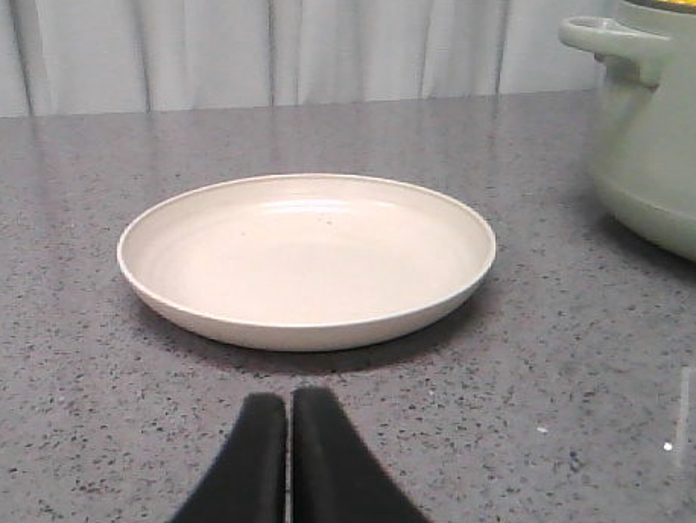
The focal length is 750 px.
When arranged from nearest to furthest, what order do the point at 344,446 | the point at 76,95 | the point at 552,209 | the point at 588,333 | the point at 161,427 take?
the point at 344,446, the point at 161,427, the point at 588,333, the point at 552,209, the point at 76,95

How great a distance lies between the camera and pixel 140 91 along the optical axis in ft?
2.532

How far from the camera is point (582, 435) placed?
0.297 metres

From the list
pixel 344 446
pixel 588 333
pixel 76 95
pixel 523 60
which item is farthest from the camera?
pixel 523 60

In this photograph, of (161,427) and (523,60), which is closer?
(161,427)

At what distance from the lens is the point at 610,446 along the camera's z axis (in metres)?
0.292

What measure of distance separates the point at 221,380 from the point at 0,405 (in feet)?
0.303

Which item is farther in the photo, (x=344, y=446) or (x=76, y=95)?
(x=76, y=95)

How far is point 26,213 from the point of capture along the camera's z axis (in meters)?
0.507

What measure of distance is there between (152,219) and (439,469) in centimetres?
23.1

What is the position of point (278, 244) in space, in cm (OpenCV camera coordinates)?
(-4.0, -1.0, 43.8)

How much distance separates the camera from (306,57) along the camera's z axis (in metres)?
0.777

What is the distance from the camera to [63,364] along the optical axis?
33.6 centimetres

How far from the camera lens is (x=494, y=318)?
378 millimetres

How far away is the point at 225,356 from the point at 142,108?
509 millimetres

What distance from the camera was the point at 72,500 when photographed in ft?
0.849

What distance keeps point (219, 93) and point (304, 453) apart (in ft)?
2.376

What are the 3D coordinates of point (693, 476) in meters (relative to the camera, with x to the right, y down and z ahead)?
(0.120, 0.075, 0.278)

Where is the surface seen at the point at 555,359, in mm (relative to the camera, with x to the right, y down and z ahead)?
(92, 44, 346)

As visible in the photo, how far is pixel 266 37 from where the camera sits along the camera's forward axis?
768 mm

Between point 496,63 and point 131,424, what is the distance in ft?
2.104

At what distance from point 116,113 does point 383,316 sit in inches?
21.56
